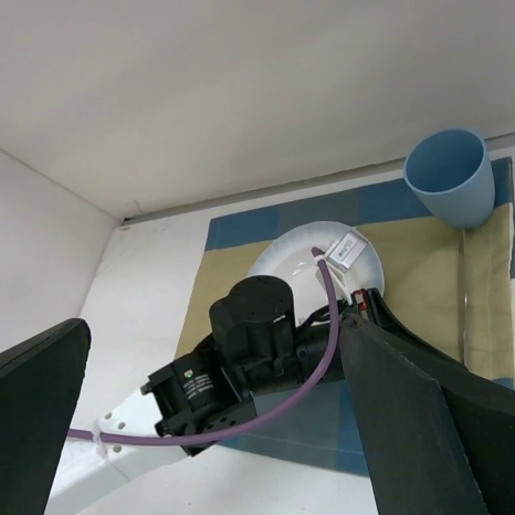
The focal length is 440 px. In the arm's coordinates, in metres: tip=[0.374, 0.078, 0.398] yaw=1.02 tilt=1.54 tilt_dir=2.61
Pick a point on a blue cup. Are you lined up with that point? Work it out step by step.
Blue cup: at (449, 166)
Going straight down, the gripper lands at: (480, 493)
Error right in the picture ≈ 0.090 m (measured in the arm's xy plane; from this camera angle, the point appears left of the landing spot)
Error up in the picture ≈ 0.298 m
Picture right, in the arm's axes = (cos(yaw), sin(yaw)) = (cos(1.02), sin(1.02)) = (0.523, 0.852)
Picture up, in the arm's axes = (-sin(yaw), cos(yaw)) = (-0.852, 0.523)
Move = error right * picture right + error up * picture up = 0.090 * (0.523, 0.852) + 0.298 * (-0.852, 0.523) = (-0.207, 0.233) m
New position = tip + move = (0.374, 0.078) + (-0.207, 0.233) = (0.167, 0.311) m
Length of the move = sqrt((-0.207)^2 + 0.233^2) = 0.312 m
Lined up (within 0.02 m)? 0.312 >= 0.02, so no
